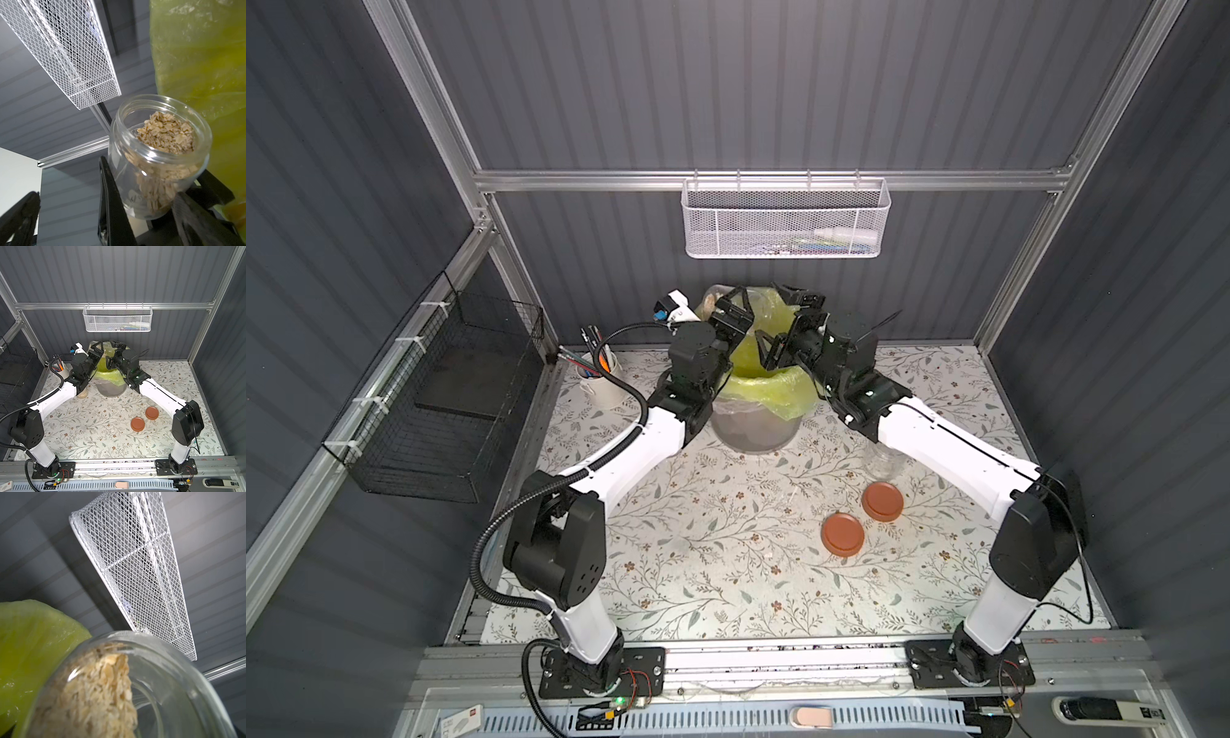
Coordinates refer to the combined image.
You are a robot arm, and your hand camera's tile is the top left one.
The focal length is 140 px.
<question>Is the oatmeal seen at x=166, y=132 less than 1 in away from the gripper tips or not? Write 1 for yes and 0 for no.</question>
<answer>0</answer>
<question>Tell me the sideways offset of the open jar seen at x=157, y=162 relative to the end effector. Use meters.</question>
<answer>Best guess: 0.032 m right.</answer>
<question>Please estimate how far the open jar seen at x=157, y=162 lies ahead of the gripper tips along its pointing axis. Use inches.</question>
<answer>Something like 0.3 in.</answer>
